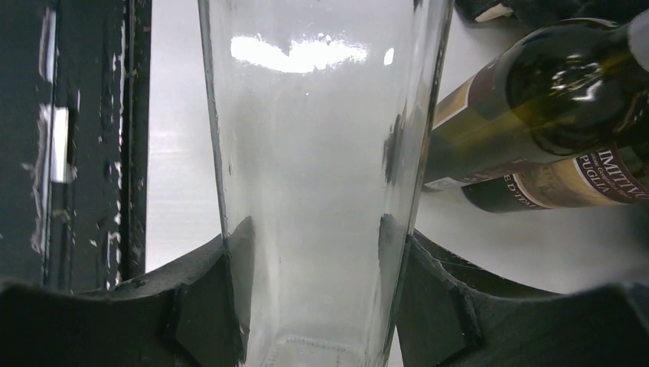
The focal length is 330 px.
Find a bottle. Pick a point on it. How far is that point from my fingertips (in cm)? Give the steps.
Where the fingertips would meet: at (319, 221), depth ≈ 15.0 cm
Bottle: at (537, 111), depth ≈ 16.8 cm
Ahead = object depth - fingertip depth = 16.8 - 15.0 = 1.8 cm
Right of the fingertips ≈ 11.1 cm
Down from the fingertips ≈ -5.4 cm
Distance = √(ahead² + right² + down²) = √(1.8² + 11.1² + (-5.4)²) = 12.5 cm
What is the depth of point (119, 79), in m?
0.32
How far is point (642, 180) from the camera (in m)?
0.19
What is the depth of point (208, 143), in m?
0.33
